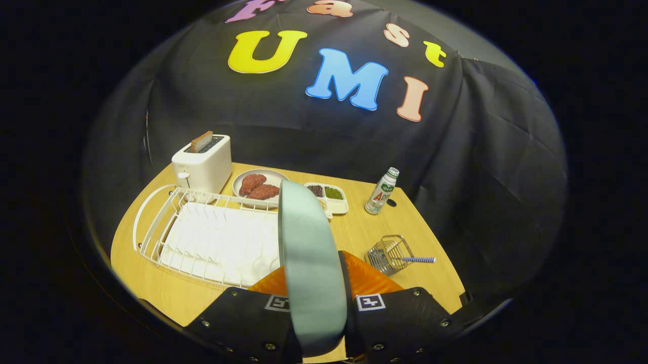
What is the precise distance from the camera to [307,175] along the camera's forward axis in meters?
0.713

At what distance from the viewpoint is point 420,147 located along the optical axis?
2.884ft

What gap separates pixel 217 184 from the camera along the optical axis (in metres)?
0.424

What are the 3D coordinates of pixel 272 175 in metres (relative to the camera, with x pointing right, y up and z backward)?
(-0.207, 0.057, -0.588)

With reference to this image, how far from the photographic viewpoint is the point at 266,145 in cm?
69.5

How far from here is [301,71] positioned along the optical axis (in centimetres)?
52.2

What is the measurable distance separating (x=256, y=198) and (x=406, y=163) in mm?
861

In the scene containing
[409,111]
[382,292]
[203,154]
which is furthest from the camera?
[409,111]

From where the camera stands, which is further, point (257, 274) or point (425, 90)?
point (425, 90)

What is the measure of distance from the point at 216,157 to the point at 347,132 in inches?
23.05

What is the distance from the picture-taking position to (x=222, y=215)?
369 millimetres

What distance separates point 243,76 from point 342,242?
815 mm

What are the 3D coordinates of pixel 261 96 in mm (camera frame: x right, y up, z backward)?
(-282, 445, -551)

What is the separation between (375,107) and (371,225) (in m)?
0.619

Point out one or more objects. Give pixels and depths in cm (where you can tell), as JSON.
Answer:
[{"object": "bottle", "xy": [381, 191], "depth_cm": 52.1}, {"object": "white dish rack", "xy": [202, 237], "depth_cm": 29.3}, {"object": "spoon", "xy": [417, 260], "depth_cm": 28.6}, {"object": "wire basket", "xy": [390, 254]}, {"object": "pale green plate", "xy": [309, 262]}, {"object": "compartment tray", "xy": [331, 197], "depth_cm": 58.7}]

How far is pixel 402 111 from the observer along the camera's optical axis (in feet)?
2.385

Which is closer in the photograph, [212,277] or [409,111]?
[212,277]

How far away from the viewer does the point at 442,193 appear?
33.37 inches
